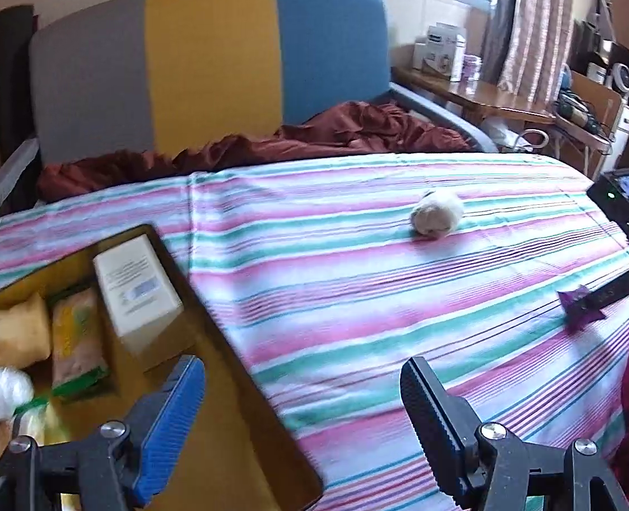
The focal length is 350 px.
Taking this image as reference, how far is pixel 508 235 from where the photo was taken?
0.422 m

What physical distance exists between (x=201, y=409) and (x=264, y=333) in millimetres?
84

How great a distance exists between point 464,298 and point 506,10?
1.744 metres

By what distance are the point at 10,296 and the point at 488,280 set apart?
0.499 metres

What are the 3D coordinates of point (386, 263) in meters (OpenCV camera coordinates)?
(0.076, 0.009, 0.355)

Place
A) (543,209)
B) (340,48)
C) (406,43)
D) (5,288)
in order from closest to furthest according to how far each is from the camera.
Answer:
1. (5,288)
2. (543,209)
3. (340,48)
4. (406,43)

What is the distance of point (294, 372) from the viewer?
0.249 meters

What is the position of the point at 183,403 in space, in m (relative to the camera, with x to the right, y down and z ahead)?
(-0.039, 0.044, 0.091)

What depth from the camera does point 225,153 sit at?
50.5cm

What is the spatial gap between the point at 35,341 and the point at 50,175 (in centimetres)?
39.1

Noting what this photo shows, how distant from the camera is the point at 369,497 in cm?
17.7

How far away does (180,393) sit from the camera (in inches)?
3.50

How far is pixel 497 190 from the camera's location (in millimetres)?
522

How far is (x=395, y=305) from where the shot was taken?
310mm

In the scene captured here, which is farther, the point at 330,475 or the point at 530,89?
the point at 530,89

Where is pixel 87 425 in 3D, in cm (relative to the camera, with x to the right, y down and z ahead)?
(-17.2, 12.8, 19.5)

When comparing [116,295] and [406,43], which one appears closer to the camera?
[116,295]

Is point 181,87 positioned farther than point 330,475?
Yes

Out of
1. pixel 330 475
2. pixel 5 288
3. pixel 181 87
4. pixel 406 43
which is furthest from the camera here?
pixel 406 43

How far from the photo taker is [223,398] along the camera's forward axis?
23.0cm

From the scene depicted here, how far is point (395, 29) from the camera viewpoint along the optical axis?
1.218 m

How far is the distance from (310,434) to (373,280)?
16.8 centimetres

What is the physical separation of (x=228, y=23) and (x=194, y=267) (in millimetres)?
822
